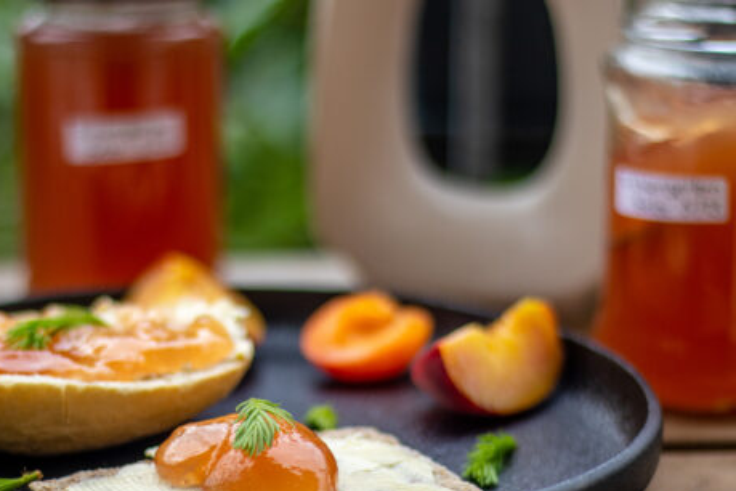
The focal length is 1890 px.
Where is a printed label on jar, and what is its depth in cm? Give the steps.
Location: (124, 137)
Endpoints: (63, 143), (185, 132)
Apparent size = sqrt((185 - 63)**2 + (143 - 132)**2) = 122 px
Real size ~ 4.5 cm
Depth = focal length * real size / apparent size = 1890 * 4.5 / 122 = 69.7 cm
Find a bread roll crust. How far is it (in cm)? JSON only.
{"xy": [50, 400], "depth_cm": 52.1}
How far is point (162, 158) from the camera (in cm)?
69.8
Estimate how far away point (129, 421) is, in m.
0.53
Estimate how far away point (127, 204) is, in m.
0.69
